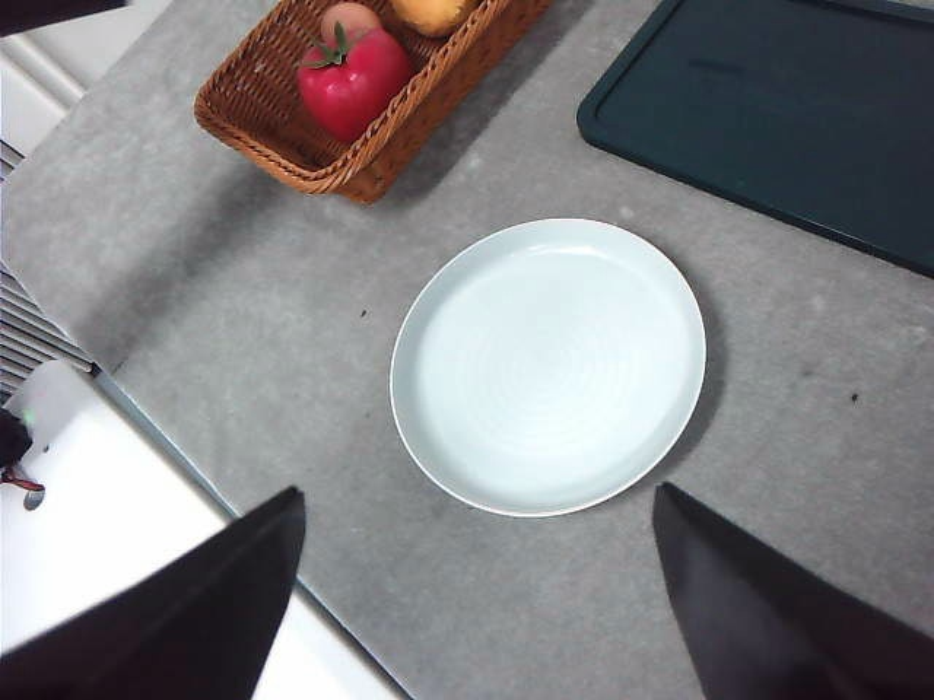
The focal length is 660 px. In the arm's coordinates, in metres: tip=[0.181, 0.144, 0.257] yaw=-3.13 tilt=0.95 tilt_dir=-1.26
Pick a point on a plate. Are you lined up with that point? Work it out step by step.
Plate: at (546, 372)
Spot straight below the gripper: (658, 641)
Gap right in the picture ≈ -0.044 m
Gap up in the picture ≈ 0.145 m
Picture right, in the arm's axes = (cos(yaw), sin(yaw)) = (cos(-3.13), sin(-3.13)) = (-1.000, -0.012)
Picture up, in the arm's axes = (-sin(yaw), cos(yaw)) = (0.012, -1.000)
Move = gap right · picture right + gap up · picture up = -0.044 · (-1.000, -0.012) + 0.145 · (0.012, -1.000) = (0.046, -0.144) m
Target = tip + move = (0.181, 0.144) + (0.046, -0.144) = (0.227, 0.000) m
Length of the move = √(0.046² + (-0.144)²) = 0.151 m
Lined up (within 0.02 m)? 0.151 ≥ 0.02, so no
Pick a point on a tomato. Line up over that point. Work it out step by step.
Tomato: at (348, 83)
Spot straight below the gripper: (658, 641)
Gap right in the picture ≈ -0.158 m
Gap up in the picture ≈ 0.355 m
Picture right, in the arm's axes = (cos(yaw), sin(yaw)) = (cos(-3.13), sin(-3.13)) = (-1.000, -0.012)
Picture up, in the arm's axes = (-sin(yaw), cos(yaw)) = (0.012, -1.000)
Move = gap right · picture right + gap up · picture up = -0.158 · (-1.000, -0.012) + 0.355 · (0.012, -1.000) = (0.162, -0.353) m
Target = tip + move = (0.181, 0.144) + (0.162, -0.353) = (0.343, -0.209) m
Length of the move = √(0.162² + (-0.353)²) = 0.388 m
Lined up already (within 0.02 m)? 0.388 ≥ 0.02, so no
